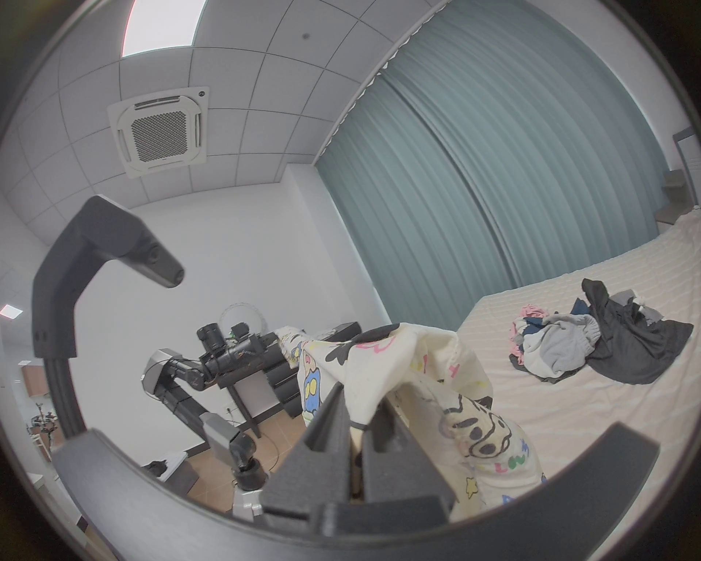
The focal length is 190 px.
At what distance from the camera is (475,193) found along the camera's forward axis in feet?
4.160

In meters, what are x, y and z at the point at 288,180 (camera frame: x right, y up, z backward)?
(-0.901, 1.462, -2.492)

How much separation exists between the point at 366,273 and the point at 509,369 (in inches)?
82.52

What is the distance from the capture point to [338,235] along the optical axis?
2.475 metres

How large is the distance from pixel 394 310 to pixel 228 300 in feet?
6.588

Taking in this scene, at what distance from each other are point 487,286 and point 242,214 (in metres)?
2.943

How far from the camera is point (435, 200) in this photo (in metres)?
1.568

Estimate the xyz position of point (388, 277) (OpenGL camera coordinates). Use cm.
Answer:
(47.6, 4.3, -230.0)

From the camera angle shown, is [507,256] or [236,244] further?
[236,244]

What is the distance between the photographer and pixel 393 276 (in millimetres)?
2244

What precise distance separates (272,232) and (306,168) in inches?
43.22

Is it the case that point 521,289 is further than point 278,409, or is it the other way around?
point 278,409

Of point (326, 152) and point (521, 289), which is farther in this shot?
point (326, 152)

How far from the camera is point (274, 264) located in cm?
230.5

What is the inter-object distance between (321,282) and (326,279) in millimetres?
129

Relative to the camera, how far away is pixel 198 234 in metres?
1.901

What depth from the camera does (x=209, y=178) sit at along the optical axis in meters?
1.897

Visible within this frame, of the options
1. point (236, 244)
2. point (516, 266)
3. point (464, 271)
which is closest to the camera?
point (516, 266)

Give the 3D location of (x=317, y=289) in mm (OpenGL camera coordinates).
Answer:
(-425, -123, -2484)

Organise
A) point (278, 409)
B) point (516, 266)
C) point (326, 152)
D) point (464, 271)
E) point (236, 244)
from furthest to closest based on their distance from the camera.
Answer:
point (326, 152) > point (236, 244) > point (278, 409) > point (464, 271) > point (516, 266)

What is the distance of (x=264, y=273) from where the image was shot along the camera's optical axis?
2.202m

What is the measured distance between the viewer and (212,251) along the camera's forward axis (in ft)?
6.377

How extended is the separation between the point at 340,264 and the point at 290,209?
117.4cm
